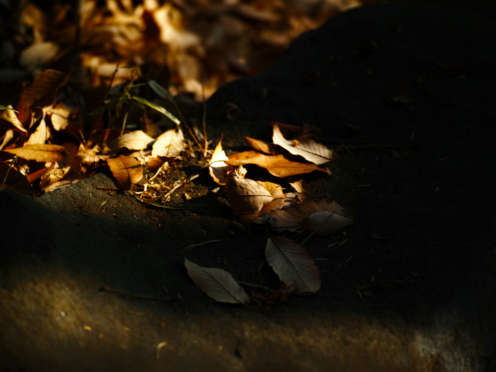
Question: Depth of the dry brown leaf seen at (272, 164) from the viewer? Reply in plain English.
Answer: 485 millimeters, roughly.

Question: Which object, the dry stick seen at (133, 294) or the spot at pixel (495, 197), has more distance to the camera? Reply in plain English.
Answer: The spot at pixel (495, 197), I'd say.

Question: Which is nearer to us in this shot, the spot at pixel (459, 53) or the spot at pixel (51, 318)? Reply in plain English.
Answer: That would be the spot at pixel (51, 318).

